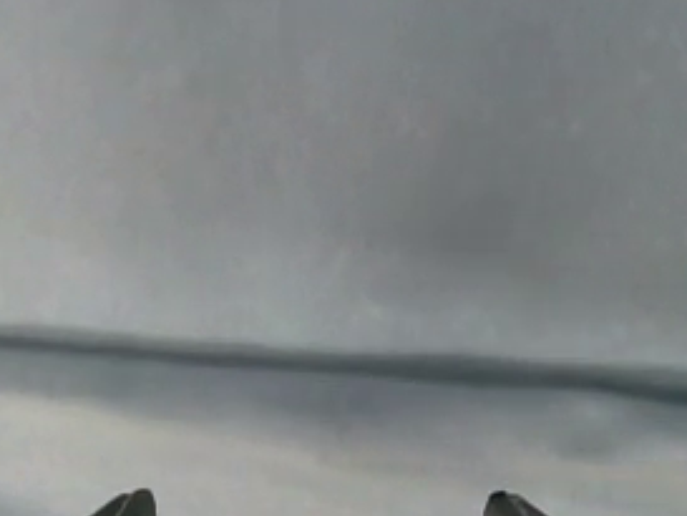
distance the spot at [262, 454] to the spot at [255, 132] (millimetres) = 76
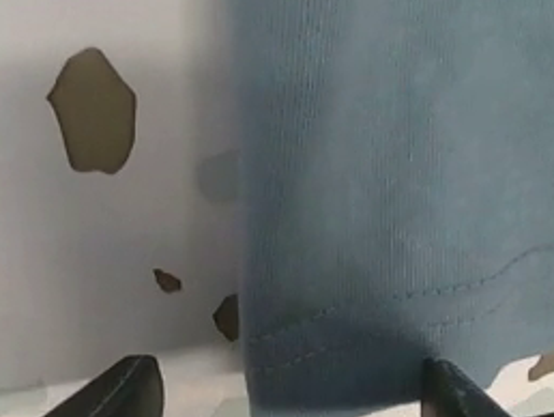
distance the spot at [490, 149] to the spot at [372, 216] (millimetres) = 23
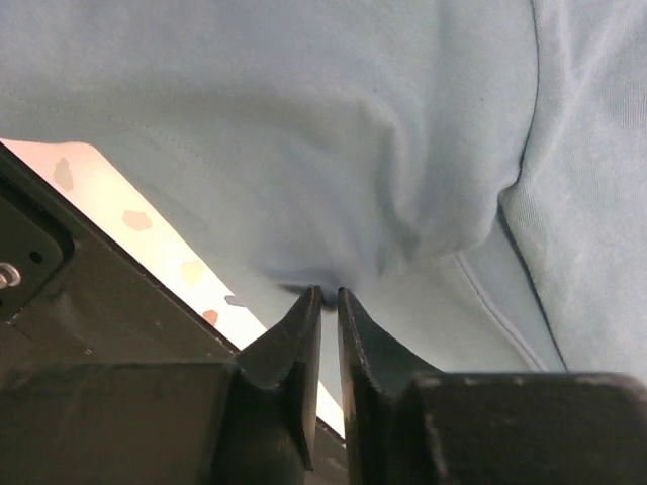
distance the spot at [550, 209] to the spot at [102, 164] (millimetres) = 193
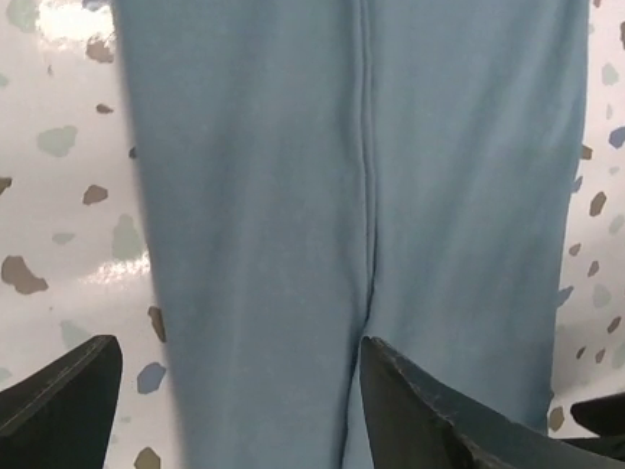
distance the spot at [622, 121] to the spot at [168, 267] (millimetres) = 284
